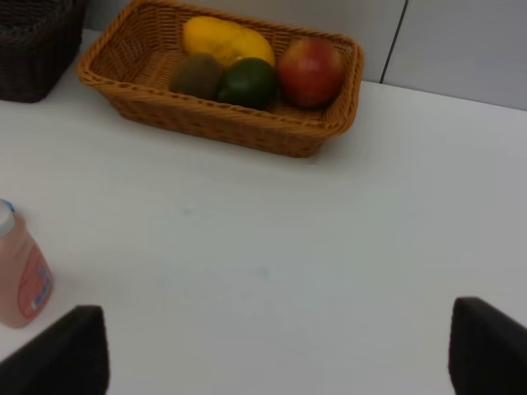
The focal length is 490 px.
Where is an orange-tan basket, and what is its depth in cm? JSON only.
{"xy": [128, 65], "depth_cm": 61.3}
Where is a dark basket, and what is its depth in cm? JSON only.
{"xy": [41, 30], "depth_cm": 52.4}
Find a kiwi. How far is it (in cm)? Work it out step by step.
Pixel: (196, 77)
Edges: (175, 70), (220, 79)
Size in pixels = √((220 - 175)² + (79 - 70)²) = 46 px
Physical size ≈ 5.1 cm
Depth = focal length × physical size / size in pixels = 490 × 5.1 / 46 = 54.3 cm
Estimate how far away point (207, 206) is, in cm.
50.2
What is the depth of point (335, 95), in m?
0.58
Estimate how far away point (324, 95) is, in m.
0.57
